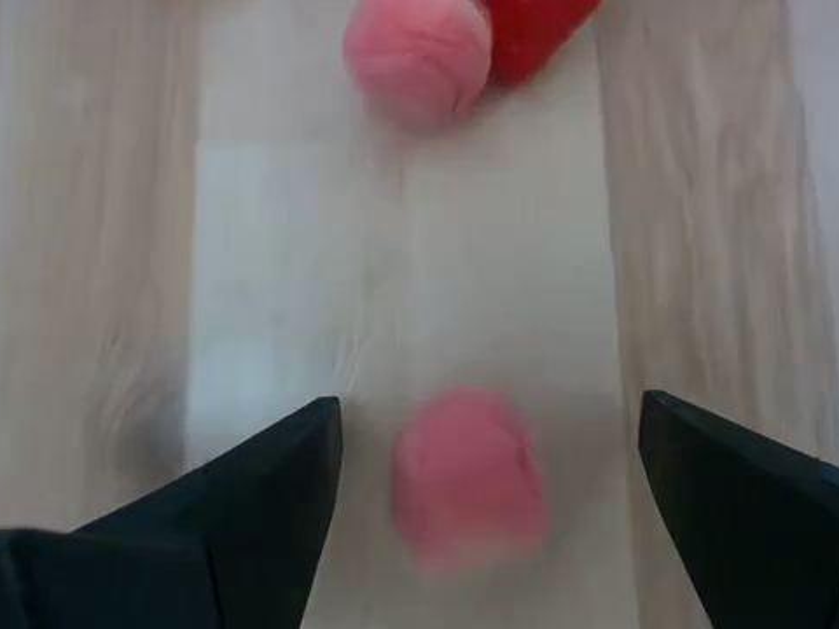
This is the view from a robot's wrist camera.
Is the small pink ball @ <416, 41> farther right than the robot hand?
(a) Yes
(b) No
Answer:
b
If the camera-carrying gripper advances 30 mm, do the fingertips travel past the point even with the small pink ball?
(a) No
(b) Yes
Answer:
b
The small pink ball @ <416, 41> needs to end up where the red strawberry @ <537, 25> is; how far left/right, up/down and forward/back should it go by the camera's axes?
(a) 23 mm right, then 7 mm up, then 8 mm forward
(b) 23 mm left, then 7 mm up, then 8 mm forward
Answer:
a
